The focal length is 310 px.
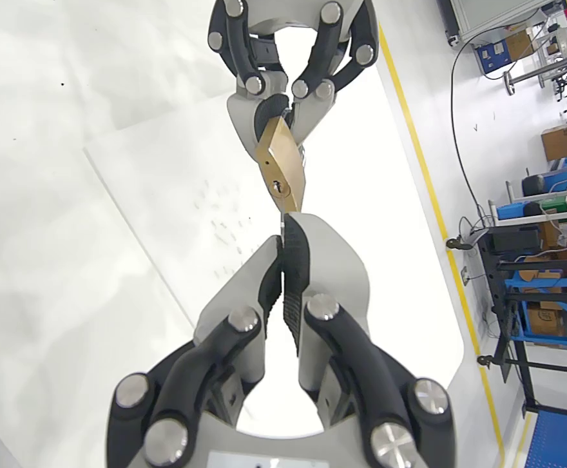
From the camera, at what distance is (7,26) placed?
19.8 cm

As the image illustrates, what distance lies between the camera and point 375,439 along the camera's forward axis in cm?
5.7

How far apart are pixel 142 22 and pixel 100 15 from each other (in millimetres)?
35

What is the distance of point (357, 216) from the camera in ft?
1.374

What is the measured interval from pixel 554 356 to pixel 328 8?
3317 millimetres

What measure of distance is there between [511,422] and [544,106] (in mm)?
5202

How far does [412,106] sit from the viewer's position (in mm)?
2157

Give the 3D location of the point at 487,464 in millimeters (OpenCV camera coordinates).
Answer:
(1485, 1666, 2151)

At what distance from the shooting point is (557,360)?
7.836 ft

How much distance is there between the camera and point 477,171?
2.800 meters

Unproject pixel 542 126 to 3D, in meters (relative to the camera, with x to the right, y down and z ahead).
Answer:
(4.126, -1.708, 4.865)

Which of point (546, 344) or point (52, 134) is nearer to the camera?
point (52, 134)

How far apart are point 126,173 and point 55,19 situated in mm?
131

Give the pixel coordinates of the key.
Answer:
[282, 224]

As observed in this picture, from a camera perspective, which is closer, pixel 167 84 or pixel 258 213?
pixel 167 84

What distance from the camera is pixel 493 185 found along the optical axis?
9.957ft

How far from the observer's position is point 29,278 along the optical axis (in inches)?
7.80
